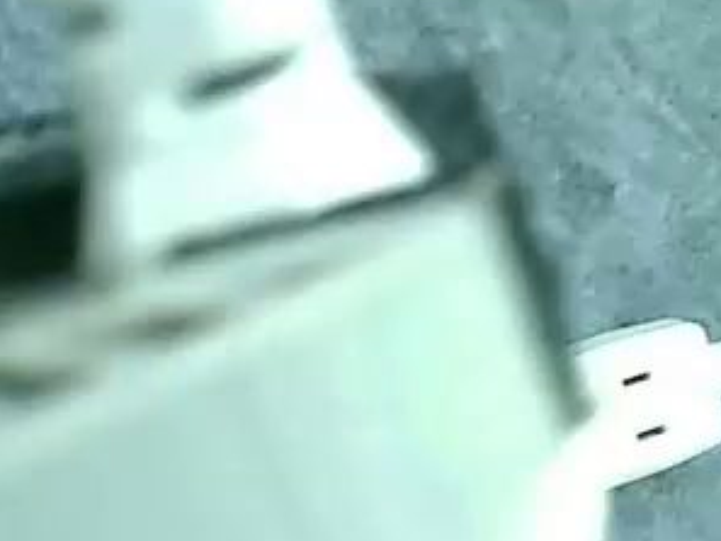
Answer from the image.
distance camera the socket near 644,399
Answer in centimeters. 24.1 cm.
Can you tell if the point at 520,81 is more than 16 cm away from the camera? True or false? True.
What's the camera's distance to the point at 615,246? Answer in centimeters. 24.3 cm.
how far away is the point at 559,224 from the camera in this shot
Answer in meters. 0.243 m.
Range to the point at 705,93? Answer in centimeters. 23.8 cm.
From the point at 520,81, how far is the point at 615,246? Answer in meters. 0.043 m.
